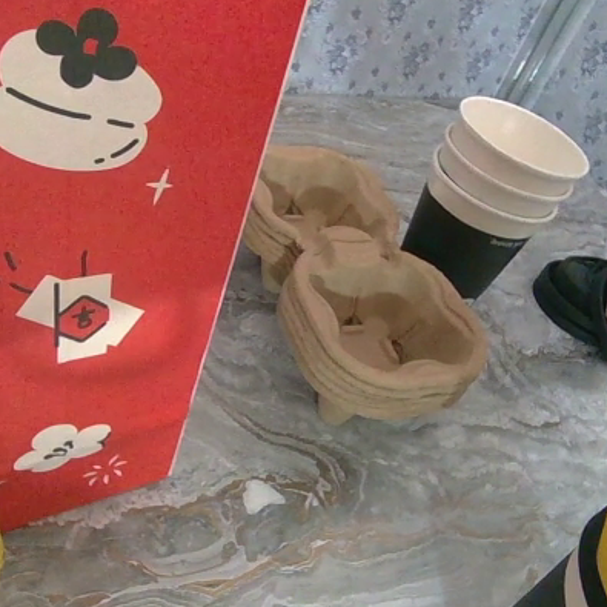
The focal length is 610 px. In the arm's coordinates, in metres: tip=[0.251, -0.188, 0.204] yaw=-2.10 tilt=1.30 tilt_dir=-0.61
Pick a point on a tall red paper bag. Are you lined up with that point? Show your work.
Tall red paper bag: at (31, 128)
Spot straight below the gripper: below the picture
Offset right in the picture ~ -0.067 m
Offset up in the picture ~ 0.087 m
Picture right, in the arm's axes = (cos(yaw), sin(yaw)) = (cos(-2.10), sin(-2.10)) = (-0.505, -0.863)
Picture up, in the arm's axes = (-sin(yaw), cos(yaw)) = (0.863, -0.505)
Move = offset right * picture right + offset up * picture up = -0.067 * (-0.505, -0.863) + 0.087 * (0.863, -0.505) = (0.109, 0.014) m
New position = tip + move = (0.251, -0.188) + (0.109, 0.014) = (0.360, -0.174) m
Length of the move = sqrt(0.109**2 + 0.014**2) = 0.110 m
Lined up (within 0.02 m)? 0.110 >= 0.02, so no
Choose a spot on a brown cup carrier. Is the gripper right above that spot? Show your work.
Brown cup carrier: at (386, 340)
Spot straight below the gripper: below the picture
Offset right in the picture ~ 0.104 m
Offset up in the picture ~ 0.223 m
Picture right, in the arm's axes = (cos(yaw), sin(yaw)) = (cos(-2.10), sin(-2.10)) = (-0.505, -0.863)
Picture up, in the arm's axes = (-sin(yaw), cos(yaw)) = (0.863, -0.505)
Move = offset right * picture right + offset up * picture up = 0.104 * (-0.505, -0.863) + 0.223 * (0.863, -0.505) = (0.140, -0.202) m
New position = tip + move = (0.251, -0.188) + (0.140, -0.202) = (0.391, -0.390) m
Length of the move = sqrt(0.140**2 + (-0.202)**2) = 0.246 m
Lined up (within 0.02 m)? 0.246 >= 0.02, so no
